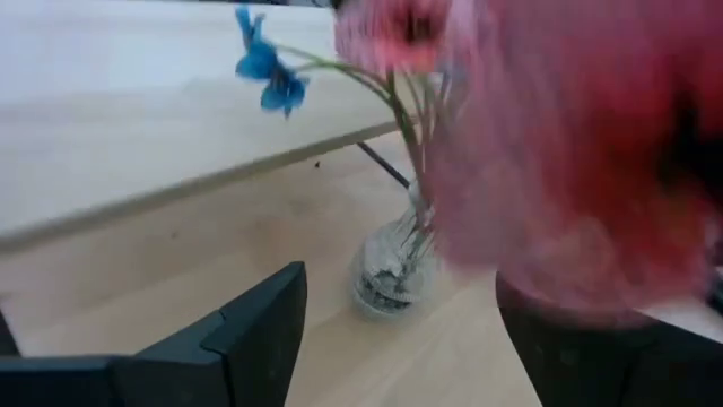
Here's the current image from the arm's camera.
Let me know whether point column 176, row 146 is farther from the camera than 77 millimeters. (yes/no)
yes
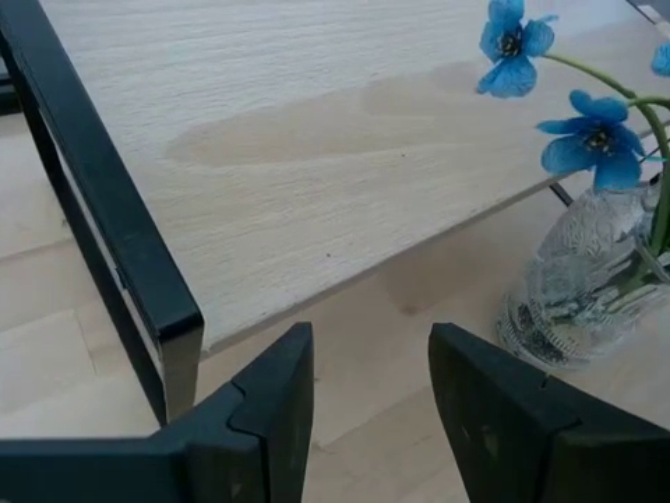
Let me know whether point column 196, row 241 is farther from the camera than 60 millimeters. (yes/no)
yes
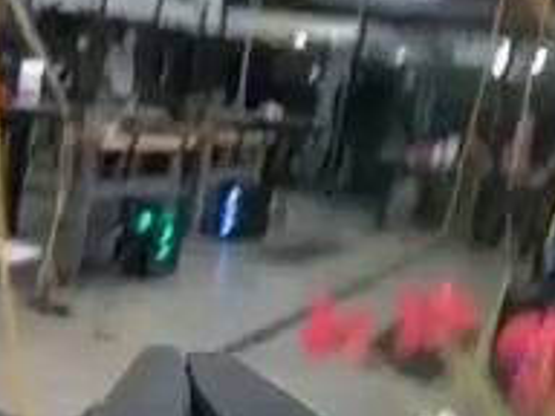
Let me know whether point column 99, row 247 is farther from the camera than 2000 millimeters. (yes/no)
yes
